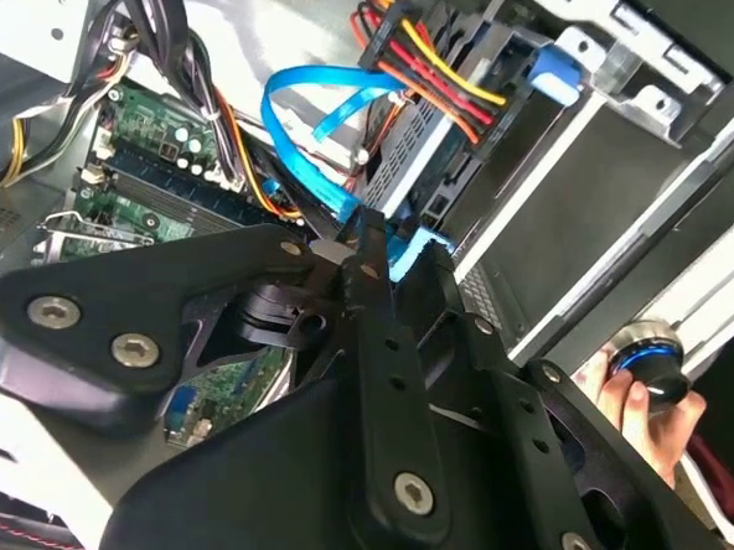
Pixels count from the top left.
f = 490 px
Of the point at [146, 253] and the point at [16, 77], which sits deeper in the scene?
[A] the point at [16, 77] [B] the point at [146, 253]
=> [A]
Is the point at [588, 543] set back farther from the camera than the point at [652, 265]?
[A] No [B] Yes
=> [A]
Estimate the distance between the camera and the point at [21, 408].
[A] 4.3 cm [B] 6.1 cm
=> [B]
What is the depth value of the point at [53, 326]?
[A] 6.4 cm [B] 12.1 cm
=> [A]
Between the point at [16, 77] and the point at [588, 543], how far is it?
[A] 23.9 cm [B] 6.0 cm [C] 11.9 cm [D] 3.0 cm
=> [A]
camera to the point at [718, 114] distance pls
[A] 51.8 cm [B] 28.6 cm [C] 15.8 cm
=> [C]
